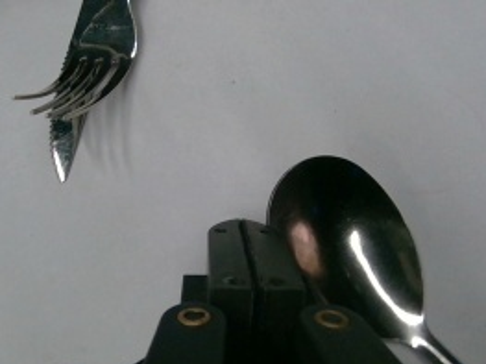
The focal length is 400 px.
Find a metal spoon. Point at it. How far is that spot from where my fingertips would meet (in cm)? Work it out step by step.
Where the fingertips would meet: pixel (231, 245), depth ≈ 11.2 cm
Metal spoon: pixel (333, 213), depth ≈ 9.0 cm
Forward = object depth - fingertip depth = 9.0 - 11.2 = -2.2 cm
Right of the fingertips ≈ 2.1 cm
Down from the fingertips ≈ -0.8 cm
Straight-line distance = sqrt(forward^2 + right^2 + down^2) = sqrt((-2.2)^2 + 2.1^2 + (-0.8)^2) = 3.1 cm
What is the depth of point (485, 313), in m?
0.100
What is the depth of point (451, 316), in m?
0.101
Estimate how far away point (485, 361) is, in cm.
9.7
